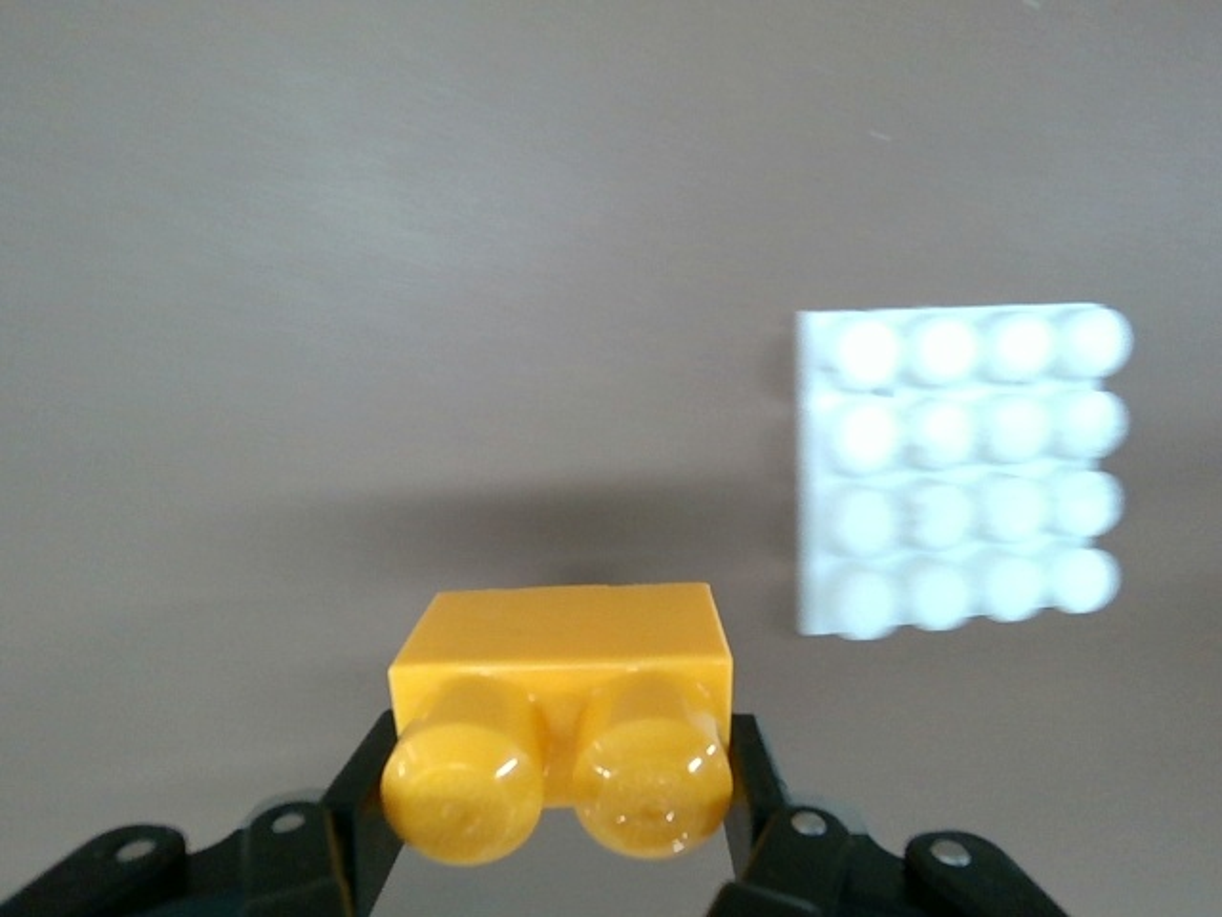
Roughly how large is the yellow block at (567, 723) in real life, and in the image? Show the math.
True size ≈ 6.0 cm
Edge pixels: (398, 728), (728, 719)
Size in pixels = √((728 − 398)² + (728 − 719)²) = 330 px
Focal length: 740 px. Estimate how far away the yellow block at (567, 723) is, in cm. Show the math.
Distance = focal length × true size / size in pixels = 740 × 6.0 / 330 = 13.5 cm
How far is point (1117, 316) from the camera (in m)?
0.304
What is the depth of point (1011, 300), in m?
0.295
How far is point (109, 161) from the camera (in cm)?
23.3
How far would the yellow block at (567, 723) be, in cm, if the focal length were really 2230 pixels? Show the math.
Distance = focal length × true size / size in pixels = 2230 × 6.0 / 330 = 40.5 cm
